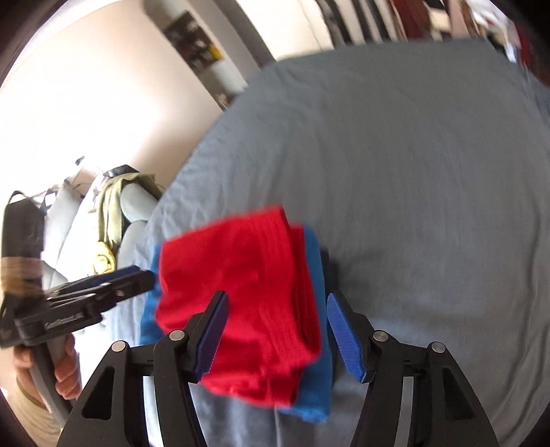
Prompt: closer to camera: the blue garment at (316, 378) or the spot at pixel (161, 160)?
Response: The blue garment at (316, 378)

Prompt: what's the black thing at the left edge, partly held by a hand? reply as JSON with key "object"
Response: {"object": "handheld gripper"}

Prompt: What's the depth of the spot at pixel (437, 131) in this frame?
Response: 29.5 centimeters

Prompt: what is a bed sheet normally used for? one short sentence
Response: It covers a mattress so someone can sleep on it comfortably.

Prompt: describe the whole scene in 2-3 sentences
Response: A crumpled red cloth lies on top of a blue cloth on a wide grey fabric surface. Dark gripper fingers with blue inner faces reach in from the bottom, and a hand holds another black device at the left. The background is blurry, with a pale wall and some striped fabric near the top.

